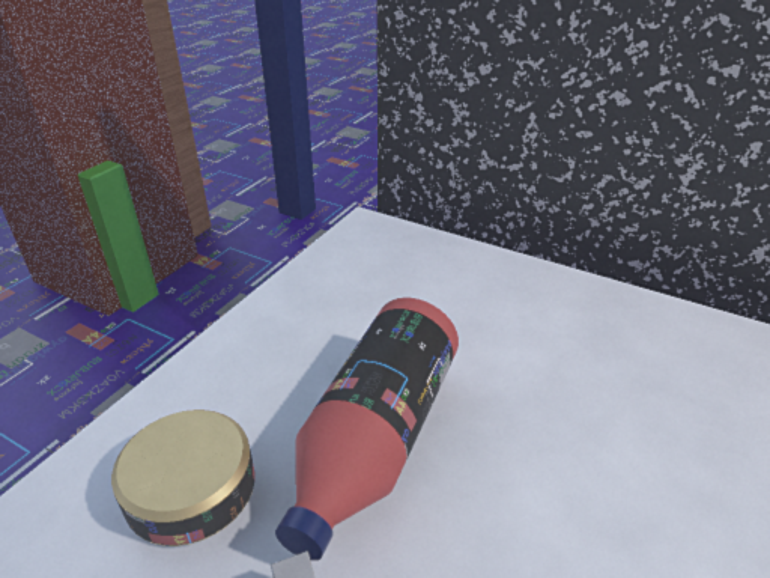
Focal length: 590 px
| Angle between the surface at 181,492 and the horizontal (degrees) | 0 |
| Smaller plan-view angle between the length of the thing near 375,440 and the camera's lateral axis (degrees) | 68 |
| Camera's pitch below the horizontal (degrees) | 37 |
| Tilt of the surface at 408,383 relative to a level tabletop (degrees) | 39 |
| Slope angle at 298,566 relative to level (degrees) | 0 |
